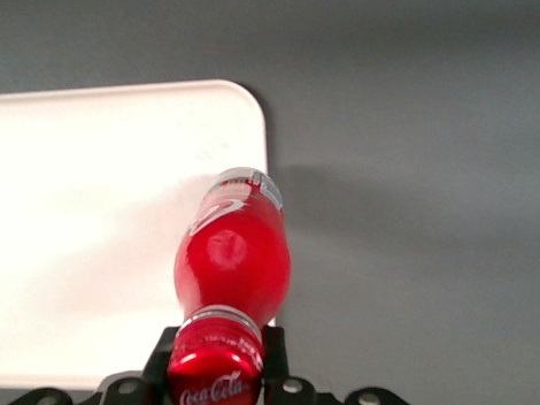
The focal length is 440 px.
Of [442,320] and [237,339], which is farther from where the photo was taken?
[442,320]

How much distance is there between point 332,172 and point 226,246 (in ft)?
0.664

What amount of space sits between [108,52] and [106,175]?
3.86 inches

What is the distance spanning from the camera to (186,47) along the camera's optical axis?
336mm

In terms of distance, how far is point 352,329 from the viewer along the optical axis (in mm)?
384

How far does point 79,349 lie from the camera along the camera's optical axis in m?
0.397

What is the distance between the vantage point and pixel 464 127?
0.343 m

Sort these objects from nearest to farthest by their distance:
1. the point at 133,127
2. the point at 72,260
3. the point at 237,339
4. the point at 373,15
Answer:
the point at 237,339
the point at 373,15
the point at 133,127
the point at 72,260

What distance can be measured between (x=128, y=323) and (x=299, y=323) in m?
0.152

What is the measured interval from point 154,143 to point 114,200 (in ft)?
0.199

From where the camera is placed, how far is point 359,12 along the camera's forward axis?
0.327 meters

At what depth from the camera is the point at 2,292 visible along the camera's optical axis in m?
0.388

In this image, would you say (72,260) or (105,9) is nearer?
(105,9)

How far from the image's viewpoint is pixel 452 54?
33.2 centimetres

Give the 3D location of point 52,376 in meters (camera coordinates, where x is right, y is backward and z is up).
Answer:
(-0.206, -0.405, -0.165)

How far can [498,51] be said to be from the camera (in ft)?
1.084

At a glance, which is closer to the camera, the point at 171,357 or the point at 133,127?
the point at 171,357

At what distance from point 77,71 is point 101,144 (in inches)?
2.35

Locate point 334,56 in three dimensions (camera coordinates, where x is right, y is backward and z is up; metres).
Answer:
(0.048, -0.335, 0.109)

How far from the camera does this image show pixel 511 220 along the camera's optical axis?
0.358 m

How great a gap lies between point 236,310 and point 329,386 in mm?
291

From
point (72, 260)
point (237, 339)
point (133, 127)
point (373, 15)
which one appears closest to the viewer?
point (237, 339)

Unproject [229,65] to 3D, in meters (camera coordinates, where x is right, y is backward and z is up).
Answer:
(-0.032, -0.338, 0.106)
